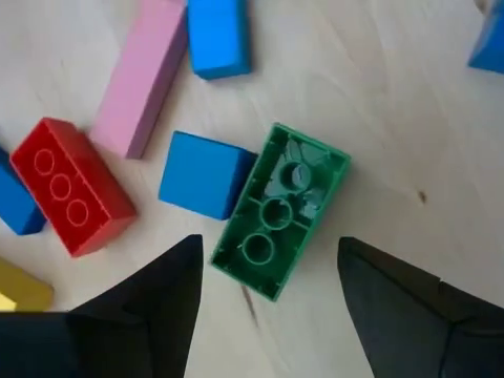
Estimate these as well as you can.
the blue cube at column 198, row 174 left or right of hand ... Left
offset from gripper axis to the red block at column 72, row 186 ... 0.087 m left, 0.002 m up
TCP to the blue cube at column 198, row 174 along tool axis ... 0.033 m
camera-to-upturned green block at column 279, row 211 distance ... 0.135 m
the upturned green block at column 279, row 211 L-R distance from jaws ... 0.009 m right
